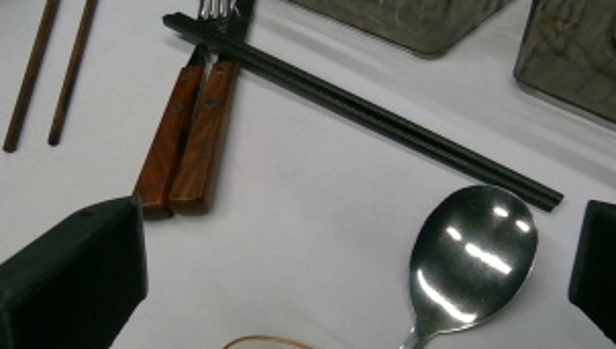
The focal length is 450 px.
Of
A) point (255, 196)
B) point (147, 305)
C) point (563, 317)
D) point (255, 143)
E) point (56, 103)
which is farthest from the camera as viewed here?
point (56, 103)

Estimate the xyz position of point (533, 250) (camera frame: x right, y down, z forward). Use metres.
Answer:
(0.070, 0.024, 0.137)

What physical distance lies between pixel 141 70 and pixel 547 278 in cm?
23.3

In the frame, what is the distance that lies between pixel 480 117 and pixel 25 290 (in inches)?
7.34

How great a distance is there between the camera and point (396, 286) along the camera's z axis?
14.9 centimetres

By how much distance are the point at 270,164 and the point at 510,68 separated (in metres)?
0.128

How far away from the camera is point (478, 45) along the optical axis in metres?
0.234

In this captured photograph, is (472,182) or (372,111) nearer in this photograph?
(472,182)

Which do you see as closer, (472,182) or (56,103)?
(472,182)

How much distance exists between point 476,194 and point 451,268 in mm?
26

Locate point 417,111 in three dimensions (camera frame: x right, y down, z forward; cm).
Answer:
(5.1, -2.9, 20.6)

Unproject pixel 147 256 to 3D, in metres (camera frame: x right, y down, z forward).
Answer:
(-0.061, 0.031, 0.170)

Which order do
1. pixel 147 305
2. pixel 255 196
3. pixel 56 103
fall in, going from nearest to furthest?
pixel 147 305 < pixel 255 196 < pixel 56 103

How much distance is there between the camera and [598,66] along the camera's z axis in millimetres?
173

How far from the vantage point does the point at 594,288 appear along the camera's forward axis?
0.264ft

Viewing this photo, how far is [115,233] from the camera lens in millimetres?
75

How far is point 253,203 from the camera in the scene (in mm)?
182

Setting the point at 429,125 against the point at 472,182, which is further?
the point at 429,125

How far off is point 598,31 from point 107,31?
0.283 meters

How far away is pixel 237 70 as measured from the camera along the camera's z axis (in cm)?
23.7

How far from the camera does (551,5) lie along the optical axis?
6.87 inches

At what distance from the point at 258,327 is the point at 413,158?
9.3 centimetres

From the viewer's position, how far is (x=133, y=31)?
0.295 meters
